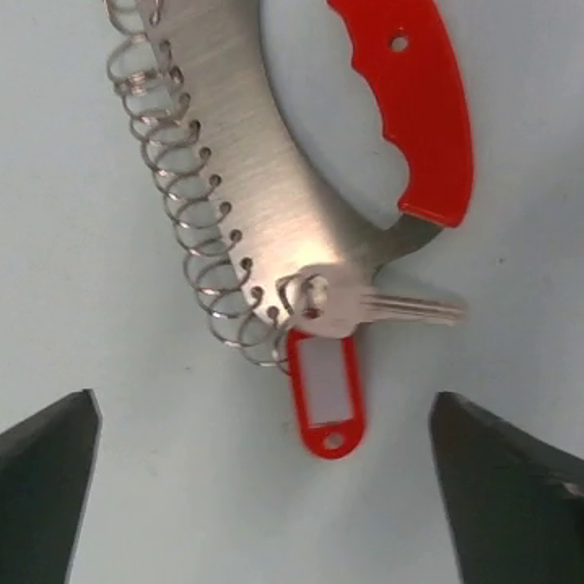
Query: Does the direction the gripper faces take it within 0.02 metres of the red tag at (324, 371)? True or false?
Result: false
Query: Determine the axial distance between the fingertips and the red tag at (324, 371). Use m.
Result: about 0.039 metres
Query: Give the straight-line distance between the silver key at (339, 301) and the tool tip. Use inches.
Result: about 2.6 inches
